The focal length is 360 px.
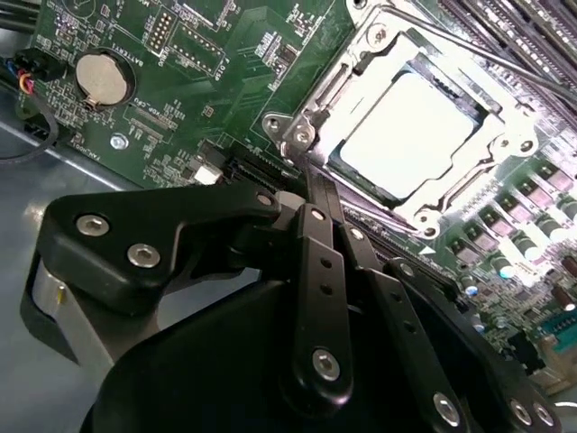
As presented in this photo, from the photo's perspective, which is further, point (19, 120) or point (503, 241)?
point (503, 241)

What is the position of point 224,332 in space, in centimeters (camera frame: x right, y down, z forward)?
(-1.3, 2.4, 7.2)

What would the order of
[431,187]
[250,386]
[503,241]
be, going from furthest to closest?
[503,241]
[431,187]
[250,386]

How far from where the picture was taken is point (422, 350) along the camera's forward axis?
3.13 inches

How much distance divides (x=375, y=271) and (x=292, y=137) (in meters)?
0.072

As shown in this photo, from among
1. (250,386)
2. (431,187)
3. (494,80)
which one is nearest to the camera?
(250,386)

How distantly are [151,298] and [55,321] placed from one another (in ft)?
0.083

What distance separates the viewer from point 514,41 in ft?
0.429

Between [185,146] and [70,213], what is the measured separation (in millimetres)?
91

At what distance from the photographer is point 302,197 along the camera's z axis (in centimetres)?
14.7

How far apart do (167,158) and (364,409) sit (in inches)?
5.32

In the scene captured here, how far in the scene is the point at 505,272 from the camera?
18.1 centimetres

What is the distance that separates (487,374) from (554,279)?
0.144 m

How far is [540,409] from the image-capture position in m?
0.084

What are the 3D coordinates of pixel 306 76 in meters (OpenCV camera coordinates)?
(0.008, -0.055, 0.143)

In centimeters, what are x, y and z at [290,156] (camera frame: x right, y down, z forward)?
(0.1, -2.5, 15.6)

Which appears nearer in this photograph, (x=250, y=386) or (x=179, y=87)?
(x=250, y=386)

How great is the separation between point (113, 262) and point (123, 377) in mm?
22

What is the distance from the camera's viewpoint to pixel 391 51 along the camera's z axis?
0.427 ft

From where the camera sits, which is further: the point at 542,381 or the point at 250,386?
the point at 542,381

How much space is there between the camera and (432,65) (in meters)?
0.134

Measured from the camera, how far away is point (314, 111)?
144 millimetres

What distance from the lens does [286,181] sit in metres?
0.167
